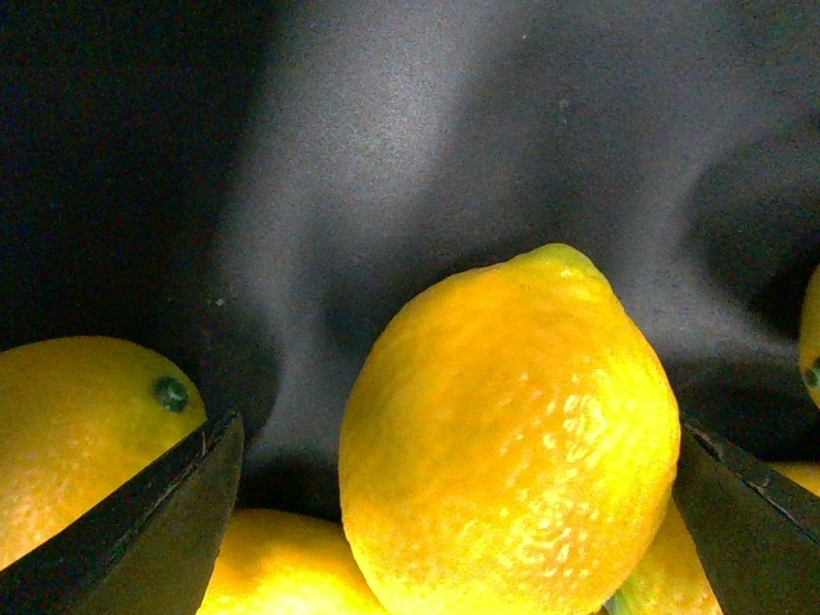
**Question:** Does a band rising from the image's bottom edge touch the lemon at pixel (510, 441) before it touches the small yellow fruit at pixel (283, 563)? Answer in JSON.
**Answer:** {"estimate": "no"}

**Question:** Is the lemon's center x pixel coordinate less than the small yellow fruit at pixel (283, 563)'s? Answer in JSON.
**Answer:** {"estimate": "no"}

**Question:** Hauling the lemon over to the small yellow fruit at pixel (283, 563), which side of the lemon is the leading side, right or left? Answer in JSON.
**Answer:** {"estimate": "left"}

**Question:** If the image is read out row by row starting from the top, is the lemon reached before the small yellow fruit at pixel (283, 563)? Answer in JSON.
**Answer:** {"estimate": "yes"}

